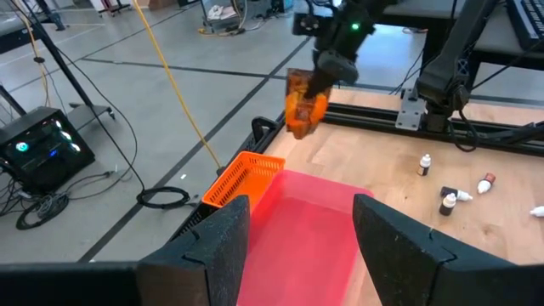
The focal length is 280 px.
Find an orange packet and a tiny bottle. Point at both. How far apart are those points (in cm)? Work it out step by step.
Orange packet: pixel (304, 110), depth ≈ 48.0 cm
Tiny bottle: pixel (448, 202), depth ≈ 46.7 cm
Offset across the image ≈ 29.2 cm
Depth offset = 48.0 - 46.7 = 1.3 cm
Distance = √(offset across the image² + depth offset²) = √(29.2² + 1.3²) = 29.2 cm
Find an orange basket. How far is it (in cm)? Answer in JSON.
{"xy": [246, 178], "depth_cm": 61.7}
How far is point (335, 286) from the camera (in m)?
0.421
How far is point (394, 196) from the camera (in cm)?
52.7
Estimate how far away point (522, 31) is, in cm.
77.6
